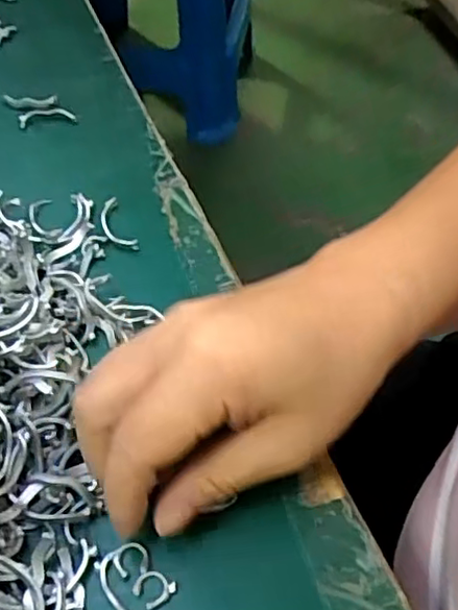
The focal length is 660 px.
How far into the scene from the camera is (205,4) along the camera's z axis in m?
1.427

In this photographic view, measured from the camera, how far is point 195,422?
0.209m

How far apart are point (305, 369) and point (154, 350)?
1.99 inches

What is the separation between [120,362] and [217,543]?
0.272 feet

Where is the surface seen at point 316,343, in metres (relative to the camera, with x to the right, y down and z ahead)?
(0.029, 0.013, 0.218)

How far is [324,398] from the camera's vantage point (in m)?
0.221

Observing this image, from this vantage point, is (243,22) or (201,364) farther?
(243,22)

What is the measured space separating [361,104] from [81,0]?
48.39 inches

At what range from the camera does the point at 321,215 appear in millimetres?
1466

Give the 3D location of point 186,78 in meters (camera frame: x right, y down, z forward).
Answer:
(-0.100, -0.514, 1.583)

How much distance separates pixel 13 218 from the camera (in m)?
0.340

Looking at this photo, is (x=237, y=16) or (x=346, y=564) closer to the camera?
(x=346, y=564)

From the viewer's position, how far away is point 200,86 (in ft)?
5.269

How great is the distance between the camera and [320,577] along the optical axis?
0.803 feet

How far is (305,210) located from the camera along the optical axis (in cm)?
148.0

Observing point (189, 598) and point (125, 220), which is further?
point (125, 220)

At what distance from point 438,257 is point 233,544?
5.30 inches

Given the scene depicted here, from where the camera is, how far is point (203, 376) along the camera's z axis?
0.208 metres

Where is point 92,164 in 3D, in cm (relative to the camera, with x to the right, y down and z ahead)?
(-7.7, -7.8, 38.2)

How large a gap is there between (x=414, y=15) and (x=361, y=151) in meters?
0.512

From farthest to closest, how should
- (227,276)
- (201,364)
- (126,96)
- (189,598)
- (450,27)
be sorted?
(450,27) → (126,96) → (227,276) → (189,598) → (201,364)

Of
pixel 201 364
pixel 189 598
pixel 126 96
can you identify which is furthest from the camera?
pixel 126 96

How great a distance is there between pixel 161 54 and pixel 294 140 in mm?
351
